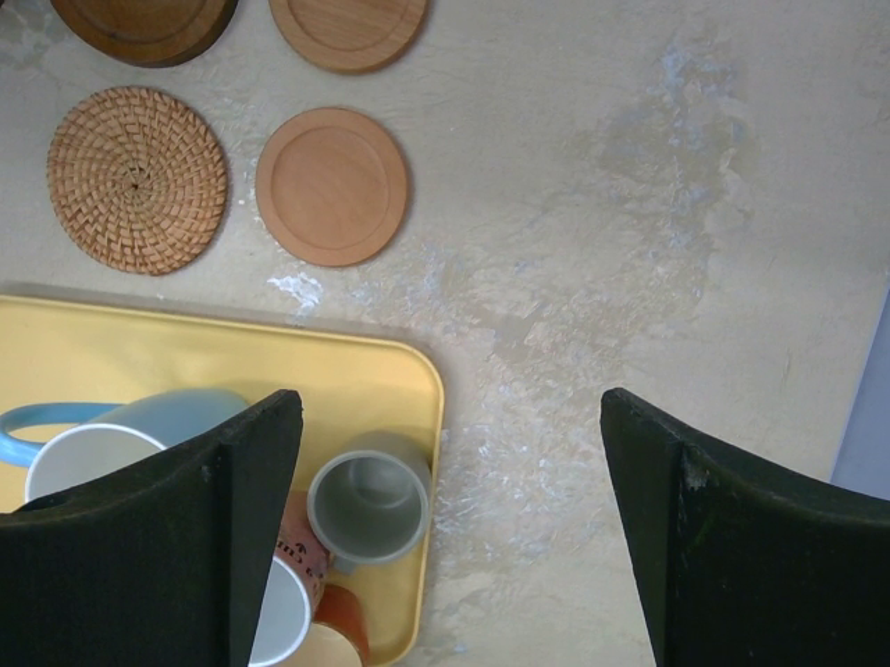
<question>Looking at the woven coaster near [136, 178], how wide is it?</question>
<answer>110 millimetres</answer>
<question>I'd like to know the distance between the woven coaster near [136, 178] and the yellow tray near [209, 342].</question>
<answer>105 millimetres</answer>
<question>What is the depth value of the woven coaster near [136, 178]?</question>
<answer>320 millimetres</answer>
